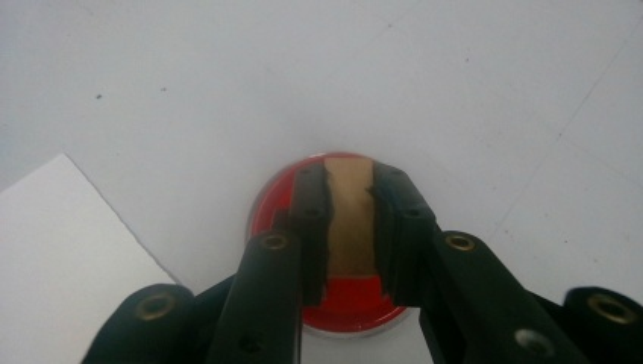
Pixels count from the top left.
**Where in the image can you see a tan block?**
<349, 216>

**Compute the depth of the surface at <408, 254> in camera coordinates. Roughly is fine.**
The range from the camera to the surface at <408, 254> is 8 centimetres.

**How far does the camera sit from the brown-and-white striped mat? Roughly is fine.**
I can't tell, because I don't see any brown-and-white striped mat.

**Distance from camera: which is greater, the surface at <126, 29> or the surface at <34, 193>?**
Looking at the surface at <126, 29> and the surface at <34, 193>, the one further back is the surface at <126, 29>.

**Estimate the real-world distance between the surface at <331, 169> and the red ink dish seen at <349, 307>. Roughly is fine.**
As the crow flies, the surface at <331, 169> to the red ink dish seen at <349, 307> is 6 centimetres.

